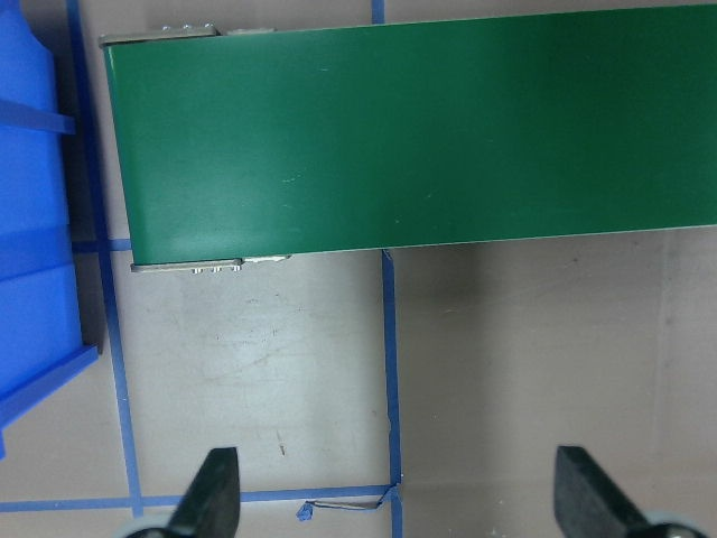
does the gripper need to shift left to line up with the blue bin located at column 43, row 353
yes

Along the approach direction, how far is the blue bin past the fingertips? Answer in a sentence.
Projected onto the approach axis, the distance from the fingertips to the blue bin comes to 22.1cm.

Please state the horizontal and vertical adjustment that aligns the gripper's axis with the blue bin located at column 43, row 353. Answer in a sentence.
To line the gripper up with the blue bin located at column 43, row 353 in its own frame, it should move 24.8cm to the left and 2.7cm down.

